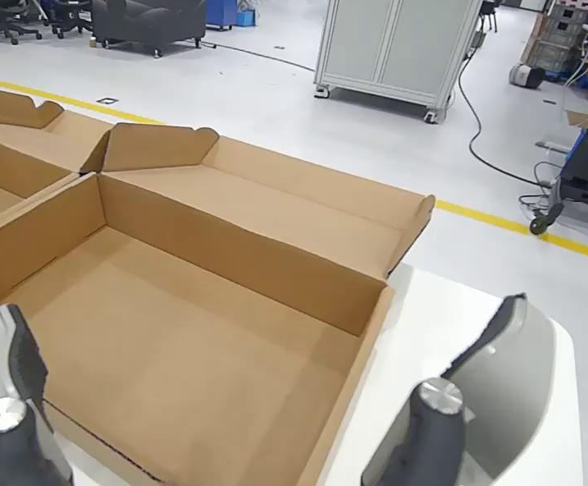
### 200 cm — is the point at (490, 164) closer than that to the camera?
No.

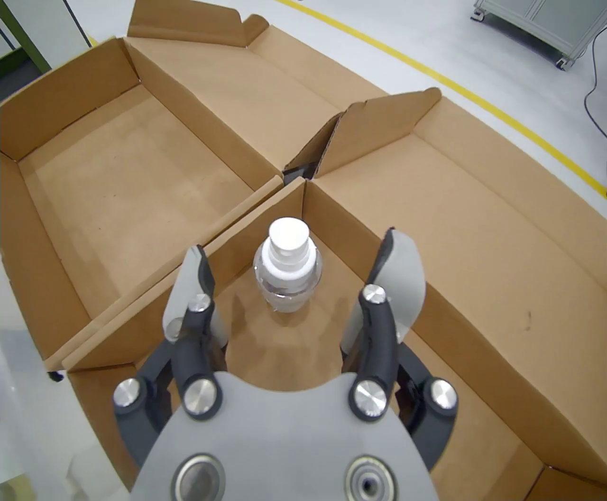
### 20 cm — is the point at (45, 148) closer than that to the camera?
No.

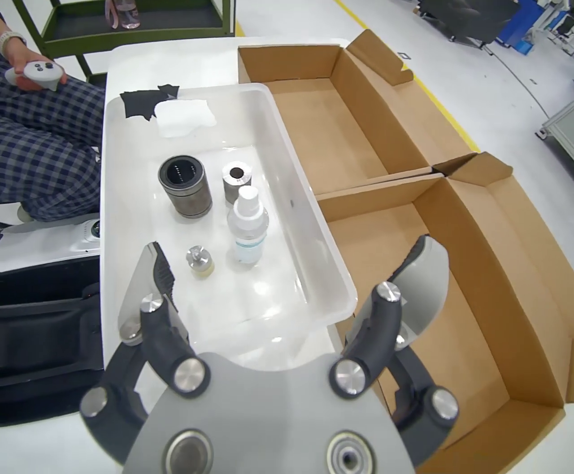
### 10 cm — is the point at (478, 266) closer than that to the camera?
No.

